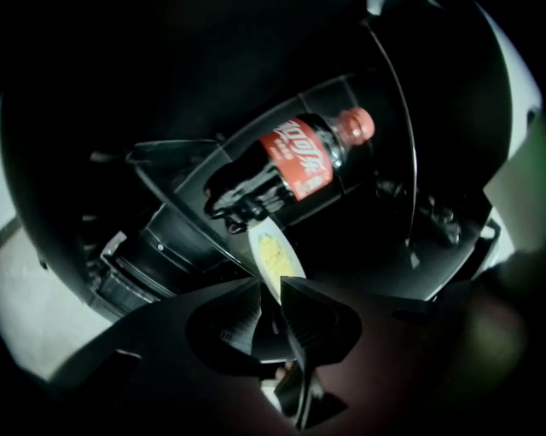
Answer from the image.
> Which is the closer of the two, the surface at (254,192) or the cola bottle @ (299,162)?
the cola bottle @ (299,162)
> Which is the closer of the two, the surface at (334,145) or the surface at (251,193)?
the surface at (334,145)
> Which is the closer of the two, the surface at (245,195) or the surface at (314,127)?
the surface at (314,127)
